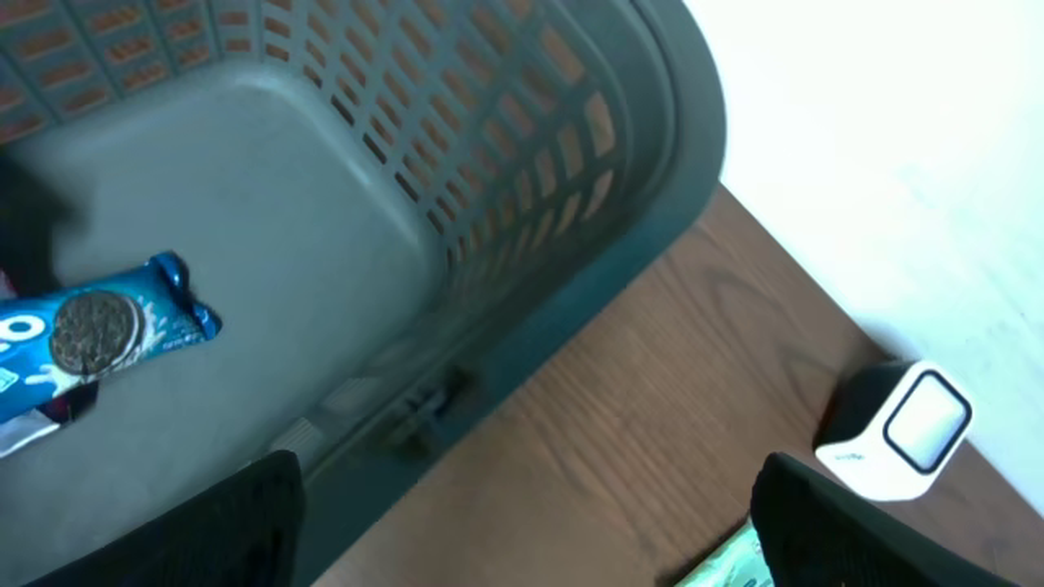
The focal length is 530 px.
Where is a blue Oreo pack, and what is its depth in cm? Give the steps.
Location: (85, 331)
Edge pixels: (76, 287), (110, 372)
Apparent size = √((110 − 76)² + (372 − 287)²) = 92 px
Physical size ≈ 4.8 cm
Distance from the camera = focal length × physical size / apparent size = 530 × 4.8 / 92 = 27.7 cm
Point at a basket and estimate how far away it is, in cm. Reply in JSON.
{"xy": [393, 160], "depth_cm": 37.2}
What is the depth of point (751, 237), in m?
0.564
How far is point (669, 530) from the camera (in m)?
0.448
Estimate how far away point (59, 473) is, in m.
0.288
